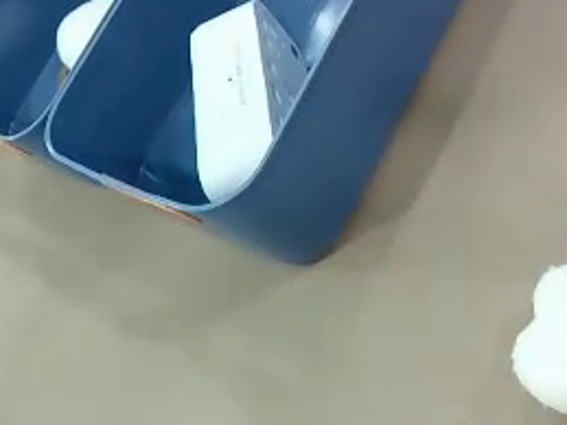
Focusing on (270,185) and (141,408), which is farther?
(141,408)

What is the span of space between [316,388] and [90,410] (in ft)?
0.559

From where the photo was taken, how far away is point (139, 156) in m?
0.564

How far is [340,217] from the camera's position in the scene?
452 mm

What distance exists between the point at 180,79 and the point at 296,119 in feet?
0.676

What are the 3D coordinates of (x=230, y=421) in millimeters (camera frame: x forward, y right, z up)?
(444, -29, -120)

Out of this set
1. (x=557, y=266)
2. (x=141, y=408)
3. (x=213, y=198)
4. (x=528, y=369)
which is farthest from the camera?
(x=141, y=408)

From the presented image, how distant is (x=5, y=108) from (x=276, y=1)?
0.281 metres

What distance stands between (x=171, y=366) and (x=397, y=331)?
152 mm

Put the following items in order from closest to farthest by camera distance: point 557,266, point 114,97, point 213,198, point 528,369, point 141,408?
point 528,369, point 557,266, point 213,198, point 141,408, point 114,97

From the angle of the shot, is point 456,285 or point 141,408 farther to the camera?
point 141,408

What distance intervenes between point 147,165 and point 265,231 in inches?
6.89

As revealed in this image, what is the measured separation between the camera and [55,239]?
604 millimetres

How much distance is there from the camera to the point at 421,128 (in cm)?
46.4

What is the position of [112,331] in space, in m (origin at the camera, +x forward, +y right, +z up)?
(0.526, -0.115, -0.081)

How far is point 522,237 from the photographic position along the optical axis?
40.1 centimetres

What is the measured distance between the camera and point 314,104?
0.397 metres

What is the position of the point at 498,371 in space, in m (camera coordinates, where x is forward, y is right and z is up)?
(0.375, 0.106, -0.076)

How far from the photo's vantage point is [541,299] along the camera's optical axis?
347mm

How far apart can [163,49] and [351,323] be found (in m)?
0.248

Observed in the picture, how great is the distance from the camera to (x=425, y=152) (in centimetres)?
45.6

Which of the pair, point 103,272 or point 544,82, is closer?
point 544,82

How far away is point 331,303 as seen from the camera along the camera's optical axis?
1.460ft
